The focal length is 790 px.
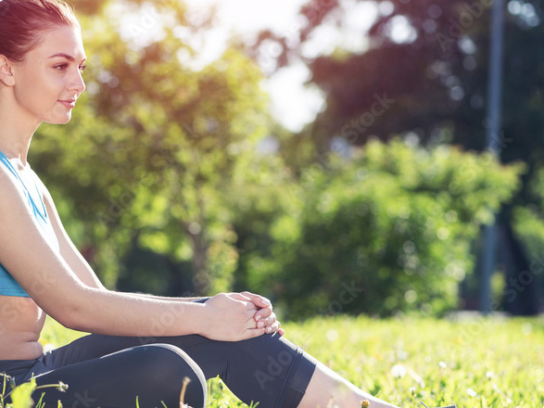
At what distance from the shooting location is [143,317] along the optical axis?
8.13 ft

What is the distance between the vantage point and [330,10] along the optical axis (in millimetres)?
22627

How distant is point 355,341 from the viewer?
228 inches

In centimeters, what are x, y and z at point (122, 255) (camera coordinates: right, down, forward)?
(-440, 152, 2332)

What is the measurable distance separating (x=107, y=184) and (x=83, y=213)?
5.43 ft

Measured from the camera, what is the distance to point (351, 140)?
69.8 ft

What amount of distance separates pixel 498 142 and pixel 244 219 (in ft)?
23.4

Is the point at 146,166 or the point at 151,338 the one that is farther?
the point at 146,166

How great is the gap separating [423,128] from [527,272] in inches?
216

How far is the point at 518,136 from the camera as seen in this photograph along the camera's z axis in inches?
822

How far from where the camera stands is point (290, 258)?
423 inches

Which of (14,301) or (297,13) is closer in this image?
(14,301)

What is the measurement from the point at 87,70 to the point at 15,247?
11366 mm

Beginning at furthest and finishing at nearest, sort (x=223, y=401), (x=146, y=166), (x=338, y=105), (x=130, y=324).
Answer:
(x=338, y=105)
(x=146, y=166)
(x=223, y=401)
(x=130, y=324)

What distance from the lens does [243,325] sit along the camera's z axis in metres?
2.56

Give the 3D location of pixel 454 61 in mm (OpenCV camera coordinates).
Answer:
(5076, -3966, 22249)

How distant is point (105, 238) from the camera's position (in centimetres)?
1818

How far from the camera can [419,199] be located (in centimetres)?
1068

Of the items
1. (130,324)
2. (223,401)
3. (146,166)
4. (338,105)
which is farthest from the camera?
(338,105)

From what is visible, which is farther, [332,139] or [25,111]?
[332,139]

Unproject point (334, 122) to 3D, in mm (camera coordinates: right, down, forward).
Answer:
(1688, -2215, 21705)

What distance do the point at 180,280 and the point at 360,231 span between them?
85.9 ft

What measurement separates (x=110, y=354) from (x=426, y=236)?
27.8 feet
